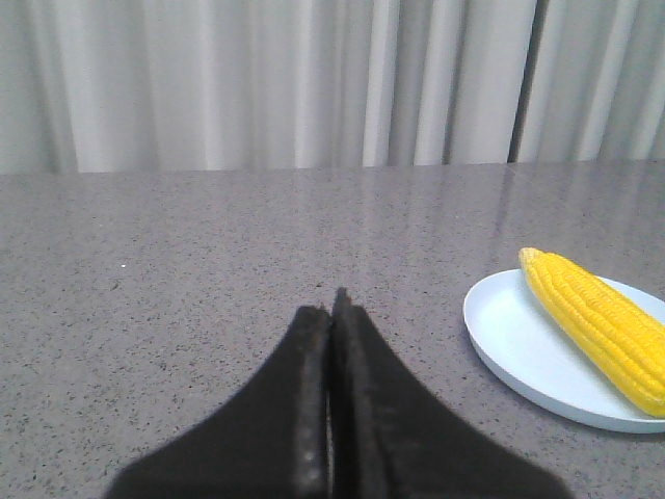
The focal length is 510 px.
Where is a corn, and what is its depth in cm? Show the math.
Location: (617, 335)
Opposite edges: (579, 345), (628, 299)
Span in the image = √((628 - 579)² + (345 - 299)²) = 67 px
Real span ≈ 5.0 cm
Depth = focal length · real span / span in the image = 510 · 5.0 / 67 = 38.1 cm
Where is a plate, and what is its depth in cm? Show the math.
Location: (517, 340)
Opposite edges: (473, 286), (611, 429)
Span in the image = √((611 - 473)² + (429 - 286)²) = 199 px
Real span ≈ 14.7 cm
Depth = focal length · real span / span in the image = 510 · 14.7 / 199 = 37.7 cm
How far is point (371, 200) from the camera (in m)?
0.664
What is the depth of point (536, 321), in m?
0.419
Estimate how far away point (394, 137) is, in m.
0.806
